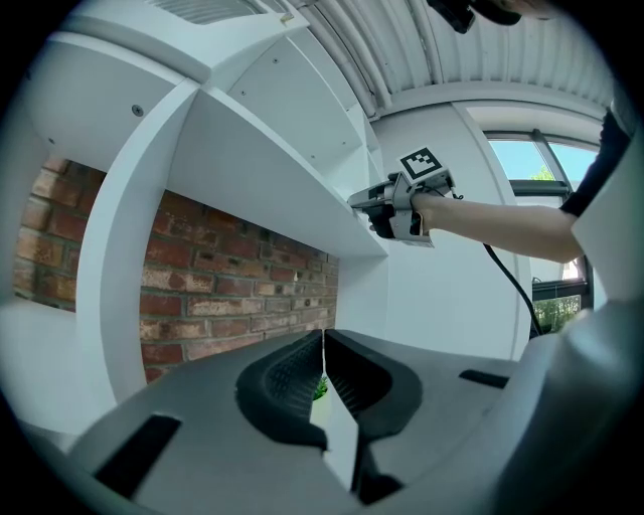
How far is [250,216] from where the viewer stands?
33.3 centimetres

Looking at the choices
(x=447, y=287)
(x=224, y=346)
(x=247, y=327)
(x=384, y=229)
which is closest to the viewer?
(x=384, y=229)

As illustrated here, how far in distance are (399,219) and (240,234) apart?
0.407 metres

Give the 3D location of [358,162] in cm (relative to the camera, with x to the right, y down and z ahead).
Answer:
(11.7, -30.0, 42.6)

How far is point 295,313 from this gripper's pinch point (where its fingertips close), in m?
0.518

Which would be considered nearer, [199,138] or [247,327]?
[199,138]

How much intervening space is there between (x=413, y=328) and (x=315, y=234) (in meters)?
0.716

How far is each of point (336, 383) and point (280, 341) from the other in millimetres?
50

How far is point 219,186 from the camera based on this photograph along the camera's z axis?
0.695ft

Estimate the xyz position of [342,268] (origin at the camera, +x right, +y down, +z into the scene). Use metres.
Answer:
(0.101, 0.051, 0.725)

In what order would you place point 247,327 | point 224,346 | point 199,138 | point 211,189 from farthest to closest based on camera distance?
point 247,327 > point 224,346 > point 211,189 > point 199,138

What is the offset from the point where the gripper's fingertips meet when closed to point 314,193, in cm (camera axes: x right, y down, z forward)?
(-2.0, -15.6, 12.2)

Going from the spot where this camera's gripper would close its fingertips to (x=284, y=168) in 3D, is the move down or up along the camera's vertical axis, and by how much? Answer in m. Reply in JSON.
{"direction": "up", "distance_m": 0.169}

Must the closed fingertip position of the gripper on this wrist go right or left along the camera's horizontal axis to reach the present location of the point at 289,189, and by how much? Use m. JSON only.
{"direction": "left", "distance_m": 0.059}

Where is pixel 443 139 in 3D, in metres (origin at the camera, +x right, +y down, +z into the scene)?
(0.897, -0.875, 0.769)

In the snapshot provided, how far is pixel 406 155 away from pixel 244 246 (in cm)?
44.8

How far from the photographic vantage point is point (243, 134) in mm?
122

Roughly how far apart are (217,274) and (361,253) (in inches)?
20.42

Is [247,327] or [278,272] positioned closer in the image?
[247,327]

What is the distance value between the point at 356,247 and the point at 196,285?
0.501 metres

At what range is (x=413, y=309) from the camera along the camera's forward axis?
0.714 m

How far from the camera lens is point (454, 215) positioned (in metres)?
0.174

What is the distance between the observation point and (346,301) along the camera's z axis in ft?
2.234

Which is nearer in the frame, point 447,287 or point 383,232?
point 383,232

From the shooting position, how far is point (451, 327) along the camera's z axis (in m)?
0.594

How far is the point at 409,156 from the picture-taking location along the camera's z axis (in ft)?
0.661

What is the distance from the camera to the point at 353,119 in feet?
1.571
